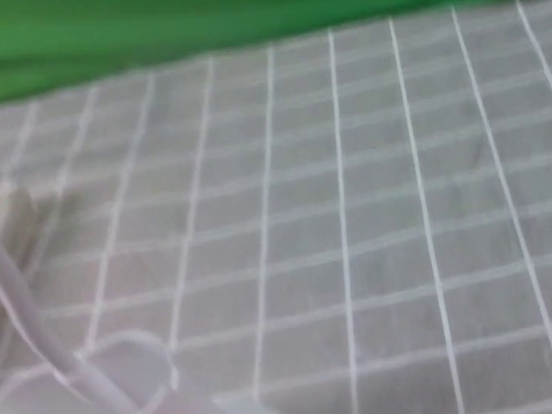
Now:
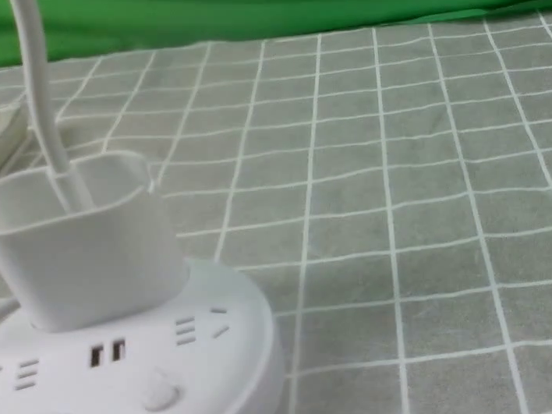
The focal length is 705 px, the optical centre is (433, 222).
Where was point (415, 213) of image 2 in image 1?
[469, 293]
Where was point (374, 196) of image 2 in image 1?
[419, 269]
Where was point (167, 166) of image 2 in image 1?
[188, 245]
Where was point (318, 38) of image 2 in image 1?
[330, 41]
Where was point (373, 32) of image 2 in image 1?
[390, 27]
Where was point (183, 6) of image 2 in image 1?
[177, 19]
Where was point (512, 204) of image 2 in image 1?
out of view
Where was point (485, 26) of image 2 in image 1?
[518, 7]
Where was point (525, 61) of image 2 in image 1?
out of view
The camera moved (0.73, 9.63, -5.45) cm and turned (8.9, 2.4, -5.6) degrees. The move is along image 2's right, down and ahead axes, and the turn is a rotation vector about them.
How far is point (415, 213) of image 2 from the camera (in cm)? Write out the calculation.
In image 1: (469, 293)
Lens distortion: small
Without the rotation = (469, 293) rotated by (-8.9, -2.4, 5.6) degrees = (427, 408)
Parallax in y = 408 - 213 = 195 px
Pixels from centre = 408 - 222 = 186 px
Depth = (focal length * move down - pixels from centre * move ahead) / parallax = (705 * 9.63 - 186 * (-5.45)) / 195 = (6789.15 - (-1013.7)) / 195 = 7802.85 / 195 = 40.0 cm
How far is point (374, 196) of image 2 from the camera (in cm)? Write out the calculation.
In image 1: (419, 269)
Lens distortion: small
Without the rotation = (419, 269) rotated by (-8.9, -2.4, 5.6) degrees = (379, 378)
Parallax in y = 378 - 196 = 182 px
Pixels from centre = 378 - 222 = 156 px
Depth = (focal length * move down - pixels from centre * move ahead) / parallax = (705 * 9.63 - 156 * (-5.45)) / 182 = (6789.15 - (-850.2)) / 182 = 7639.35 / 182 = 42.0 cm
